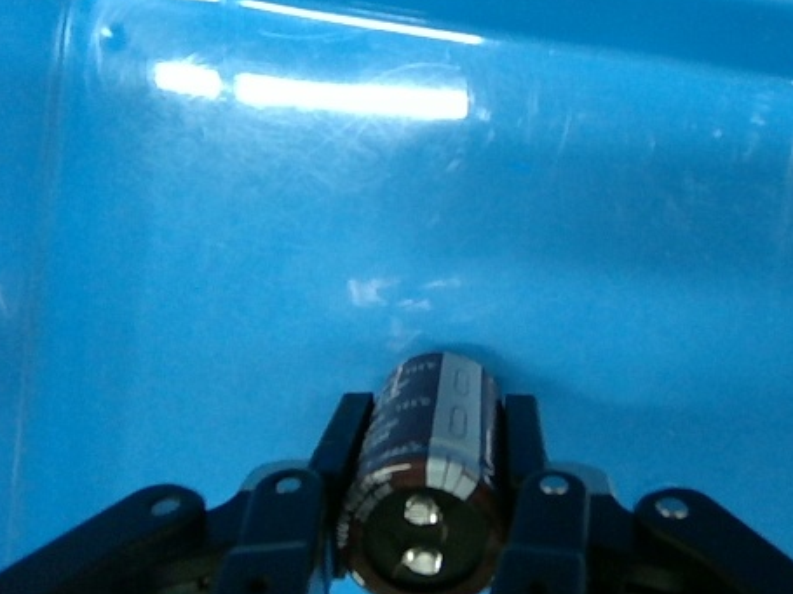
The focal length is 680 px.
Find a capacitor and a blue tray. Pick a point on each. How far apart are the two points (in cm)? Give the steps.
Capacitor: at (422, 523), depth ~ 11.7 cm
Blue tray: at (274, 128), depth ~ 16.9 cm
Offset across the image ~ 8.5 cm
Depth offset = 16.9 - 11.7 = 5.2 cm
Distance = sqrt(offset across the image**2 + depth offset**2) = sqrt(8.5**2 + 5.2**2) = 10.0 cm
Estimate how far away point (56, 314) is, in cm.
17.9
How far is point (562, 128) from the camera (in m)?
0.163
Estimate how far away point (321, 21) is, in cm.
16.6
